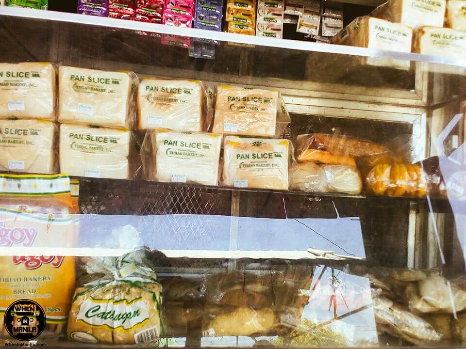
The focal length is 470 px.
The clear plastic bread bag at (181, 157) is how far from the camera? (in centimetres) 84.5 centimetres
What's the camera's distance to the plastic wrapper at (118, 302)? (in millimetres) 793 millimetres
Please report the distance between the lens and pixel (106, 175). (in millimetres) 838 millimetres
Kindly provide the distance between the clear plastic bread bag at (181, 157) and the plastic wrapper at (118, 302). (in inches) 10.8 inches
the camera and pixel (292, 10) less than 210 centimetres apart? yes
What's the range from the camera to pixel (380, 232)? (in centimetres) 98.2 centimetres
